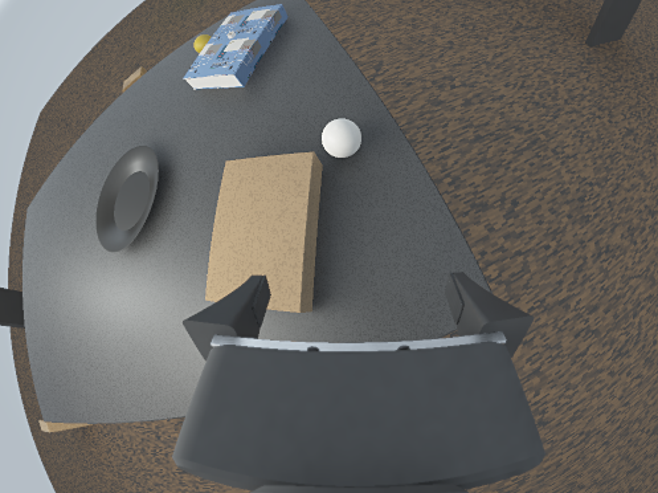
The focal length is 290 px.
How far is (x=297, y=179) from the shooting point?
28.2cm

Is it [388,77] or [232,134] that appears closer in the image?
[232,134]

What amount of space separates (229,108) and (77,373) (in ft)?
1.927

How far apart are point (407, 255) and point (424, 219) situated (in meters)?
0.040

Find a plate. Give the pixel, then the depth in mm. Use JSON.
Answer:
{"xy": [126, 198], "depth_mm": 403}

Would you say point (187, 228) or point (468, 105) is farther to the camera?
point (468, 105)

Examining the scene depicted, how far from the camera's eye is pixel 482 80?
0.999 metres

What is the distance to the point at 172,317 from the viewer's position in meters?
0.334

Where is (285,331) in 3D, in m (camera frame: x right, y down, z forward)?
(-0.046, 0.090, 0.291)

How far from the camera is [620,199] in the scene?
741mm

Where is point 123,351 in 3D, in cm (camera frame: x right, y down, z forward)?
(-32.1, 17.1, 35.2)

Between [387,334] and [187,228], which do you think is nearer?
[387,334]

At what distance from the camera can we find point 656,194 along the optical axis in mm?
669

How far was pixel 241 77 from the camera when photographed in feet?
1.200

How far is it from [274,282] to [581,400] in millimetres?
1202

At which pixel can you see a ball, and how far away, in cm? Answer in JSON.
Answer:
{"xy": [342, 138], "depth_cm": 27.2}

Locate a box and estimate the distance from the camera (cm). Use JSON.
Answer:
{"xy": [268, 228], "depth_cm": 28.0}

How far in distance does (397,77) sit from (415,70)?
0.301ft

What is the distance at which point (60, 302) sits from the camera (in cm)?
43.5

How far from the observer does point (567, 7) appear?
0.913 m

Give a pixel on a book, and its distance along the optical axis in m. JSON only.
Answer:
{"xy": [237, 51], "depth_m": 0.362}
